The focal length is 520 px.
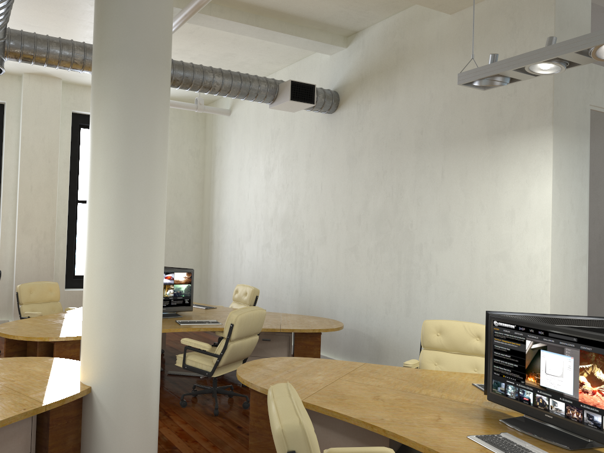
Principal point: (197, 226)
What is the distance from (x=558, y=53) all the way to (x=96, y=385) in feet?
11.6

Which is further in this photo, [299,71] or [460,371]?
[299,71]

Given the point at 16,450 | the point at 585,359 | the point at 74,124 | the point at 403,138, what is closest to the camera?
the point at 585,359

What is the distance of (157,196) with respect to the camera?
10.9 ft

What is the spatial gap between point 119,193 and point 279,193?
5416 mm

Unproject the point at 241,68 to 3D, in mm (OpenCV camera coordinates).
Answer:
(711, -2548, 8447)

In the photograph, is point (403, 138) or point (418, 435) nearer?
point (418, 435)

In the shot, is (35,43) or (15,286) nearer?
(35,43)

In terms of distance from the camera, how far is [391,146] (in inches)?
245

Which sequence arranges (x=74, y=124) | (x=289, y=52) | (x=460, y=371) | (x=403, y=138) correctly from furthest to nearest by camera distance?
(x=74, y=124), (x=289, y=52), (x=403, y=138), (x=460, y=371)

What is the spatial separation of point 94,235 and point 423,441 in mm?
2113

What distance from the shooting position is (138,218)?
3.22 meters

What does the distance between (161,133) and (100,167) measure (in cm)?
45

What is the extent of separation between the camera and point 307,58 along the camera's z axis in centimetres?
780

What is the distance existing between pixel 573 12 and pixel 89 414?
17.4ft

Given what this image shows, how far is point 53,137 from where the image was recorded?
928 centimetres

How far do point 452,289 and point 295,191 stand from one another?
3.00 meters

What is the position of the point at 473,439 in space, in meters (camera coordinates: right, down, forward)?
(1.34, 1.03, 2.54)

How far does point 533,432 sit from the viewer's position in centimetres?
264

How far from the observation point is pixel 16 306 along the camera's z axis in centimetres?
899

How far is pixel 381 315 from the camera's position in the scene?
6.27 metres

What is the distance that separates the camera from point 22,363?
147 inches

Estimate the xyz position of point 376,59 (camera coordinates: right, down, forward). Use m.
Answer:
(2.22, -2.08, 6.52)
